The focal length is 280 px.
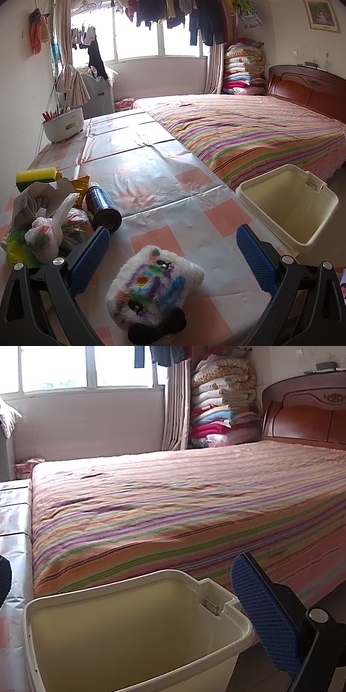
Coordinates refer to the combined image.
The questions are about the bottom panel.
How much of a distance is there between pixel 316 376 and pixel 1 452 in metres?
2.701

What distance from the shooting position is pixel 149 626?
35.3cm

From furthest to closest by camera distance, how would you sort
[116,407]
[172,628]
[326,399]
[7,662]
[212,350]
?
[116,407] → [212,350] → [326,399] → [172,628] → [7,662]

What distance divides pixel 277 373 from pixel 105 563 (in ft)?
8.482

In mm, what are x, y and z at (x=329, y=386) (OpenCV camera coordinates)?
(1315, -977, 1786)

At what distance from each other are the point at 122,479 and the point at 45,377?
7.239ft

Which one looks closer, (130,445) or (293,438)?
(293,438)

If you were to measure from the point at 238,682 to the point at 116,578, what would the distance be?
0.497 m

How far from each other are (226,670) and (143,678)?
0.169 m

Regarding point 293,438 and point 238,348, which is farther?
point 238,348

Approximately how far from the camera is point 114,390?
271.5cm

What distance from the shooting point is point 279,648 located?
77 mm

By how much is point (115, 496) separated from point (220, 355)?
2426 millimetres

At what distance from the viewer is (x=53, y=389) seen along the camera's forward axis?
2.434 m

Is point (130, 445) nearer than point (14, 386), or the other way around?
point (14, 386)

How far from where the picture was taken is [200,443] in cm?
283.3

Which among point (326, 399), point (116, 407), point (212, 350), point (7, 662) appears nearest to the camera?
point (7, 662)

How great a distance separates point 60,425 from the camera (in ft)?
8.350

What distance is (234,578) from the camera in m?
0.114

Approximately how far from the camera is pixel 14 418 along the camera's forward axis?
6.913 ft

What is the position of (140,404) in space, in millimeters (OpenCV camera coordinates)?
(-331, -1273, 2889)

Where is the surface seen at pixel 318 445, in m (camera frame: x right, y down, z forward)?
(1.156, -0.517, 1.899)

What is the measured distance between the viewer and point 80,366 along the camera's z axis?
2.496 metres
